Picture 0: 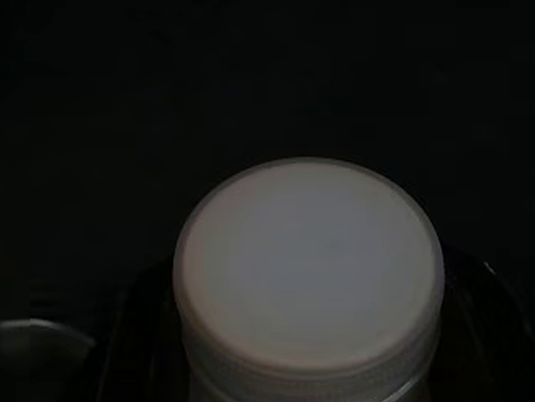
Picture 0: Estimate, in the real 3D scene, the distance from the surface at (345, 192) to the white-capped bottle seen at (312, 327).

About 2.1 cm.

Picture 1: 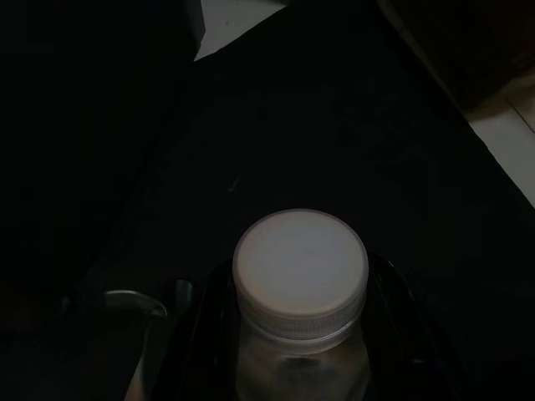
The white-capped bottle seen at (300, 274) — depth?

About 8.1 cm.

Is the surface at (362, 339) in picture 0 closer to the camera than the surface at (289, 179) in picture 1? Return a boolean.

True

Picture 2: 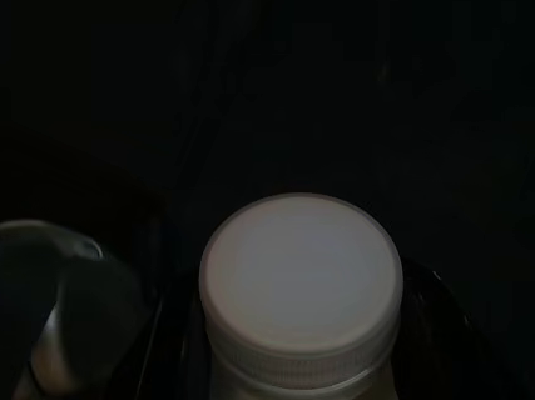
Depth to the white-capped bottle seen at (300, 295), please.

About 8.1 cm.

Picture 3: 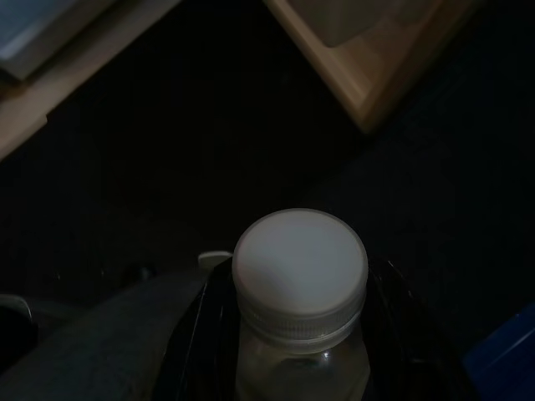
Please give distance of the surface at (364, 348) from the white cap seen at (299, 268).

About 3.3 cm.

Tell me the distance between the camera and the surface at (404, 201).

About 56.4 cm.

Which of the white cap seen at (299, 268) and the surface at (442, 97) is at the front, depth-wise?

The white cap seen at (299, 268).

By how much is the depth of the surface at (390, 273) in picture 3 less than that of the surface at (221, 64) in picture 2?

50.0 cm.

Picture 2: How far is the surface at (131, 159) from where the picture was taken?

About 57.0 cm.

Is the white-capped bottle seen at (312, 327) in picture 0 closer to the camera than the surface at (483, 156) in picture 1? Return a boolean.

True

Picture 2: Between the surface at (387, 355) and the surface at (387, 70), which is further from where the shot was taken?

The surface at (387, 70).

